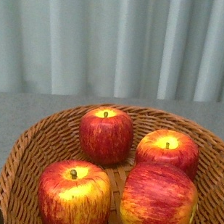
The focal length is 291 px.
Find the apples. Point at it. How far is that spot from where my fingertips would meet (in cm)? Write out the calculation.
Where the fingertips would meet: pixel (118, 210), depth ≈ 10.2 cm
Apples: pixel (73, 199), depth ≈ 23.5 cm
Ahead = object depth - fingertip depth = 23.5 - 10.2 = 13.3 cm
Right of the fingertips ≈ -2.5 cm
Down from the fingertips ≈ 1.9 cm
Distance = √(ahead² + right² + down²) = √(13.3² + (-2.5)² + 1.9²) = 13.7 cm
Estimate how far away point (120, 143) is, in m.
0.349
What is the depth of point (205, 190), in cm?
31.8
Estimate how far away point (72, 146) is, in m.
0.397
